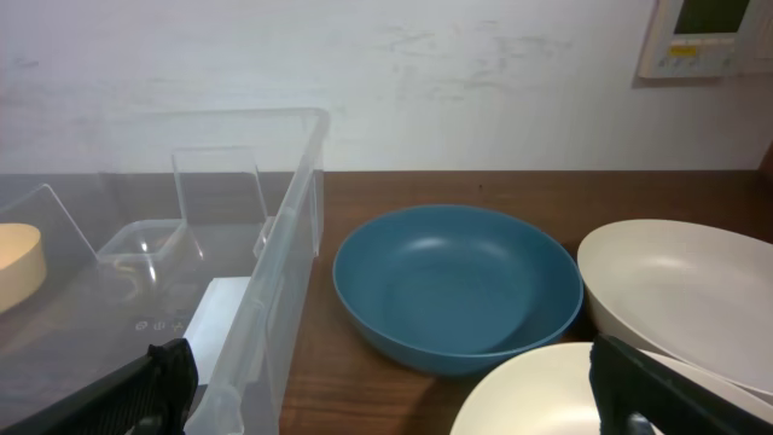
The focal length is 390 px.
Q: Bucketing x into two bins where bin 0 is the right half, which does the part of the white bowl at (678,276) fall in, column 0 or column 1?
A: Column 0
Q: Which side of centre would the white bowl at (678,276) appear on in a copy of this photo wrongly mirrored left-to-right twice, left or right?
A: Right
